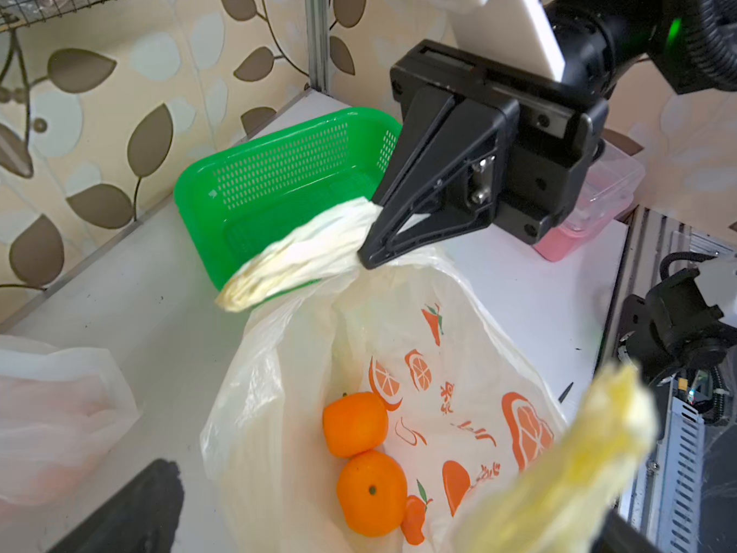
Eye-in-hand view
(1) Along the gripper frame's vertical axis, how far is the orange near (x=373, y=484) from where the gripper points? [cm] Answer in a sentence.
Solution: Move 20.1 centimetres down.
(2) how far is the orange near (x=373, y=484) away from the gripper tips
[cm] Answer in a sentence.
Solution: I estimate 24.4 centimetres.
